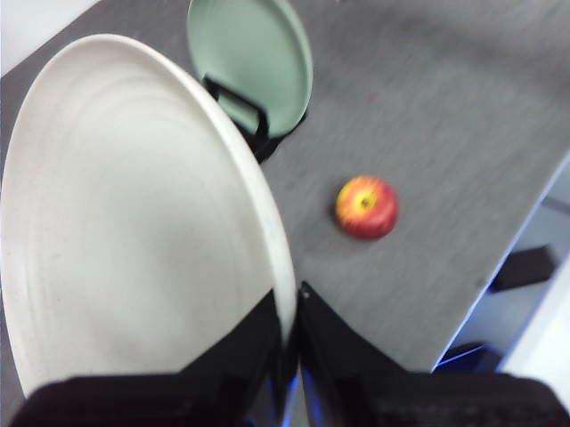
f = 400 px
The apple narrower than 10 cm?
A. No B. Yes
B
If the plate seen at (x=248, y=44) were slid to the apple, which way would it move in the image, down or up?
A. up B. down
B
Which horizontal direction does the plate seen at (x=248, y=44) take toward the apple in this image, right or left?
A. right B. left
A
